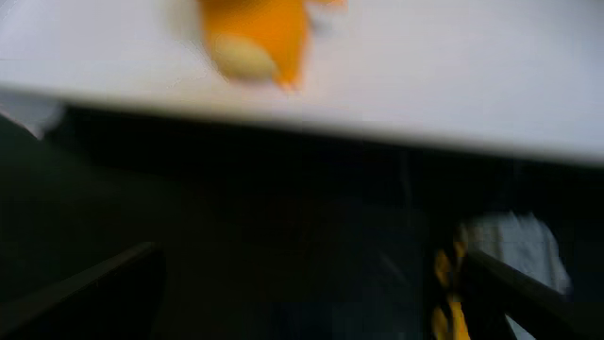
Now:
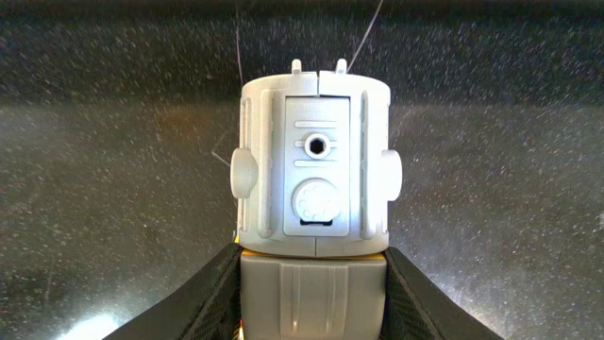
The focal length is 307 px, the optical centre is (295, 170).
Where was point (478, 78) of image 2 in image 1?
out of view
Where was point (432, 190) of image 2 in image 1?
out of view
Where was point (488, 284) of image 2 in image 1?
out of view
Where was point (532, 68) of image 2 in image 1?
out of view
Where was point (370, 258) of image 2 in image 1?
moved
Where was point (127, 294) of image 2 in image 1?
out of view
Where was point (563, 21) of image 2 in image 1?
out of view
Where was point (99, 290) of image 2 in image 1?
out of view
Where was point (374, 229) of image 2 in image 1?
out of view
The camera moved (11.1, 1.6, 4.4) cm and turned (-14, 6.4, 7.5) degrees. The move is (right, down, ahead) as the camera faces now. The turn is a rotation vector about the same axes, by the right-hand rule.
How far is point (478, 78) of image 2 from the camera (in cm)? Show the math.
In image 1: out of view, so can't triangulate
Depth ≈ 23.4 cm
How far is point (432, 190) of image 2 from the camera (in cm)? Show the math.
In image 1: out of view, so can't triangulate
Depth ≈ 22.0 cm
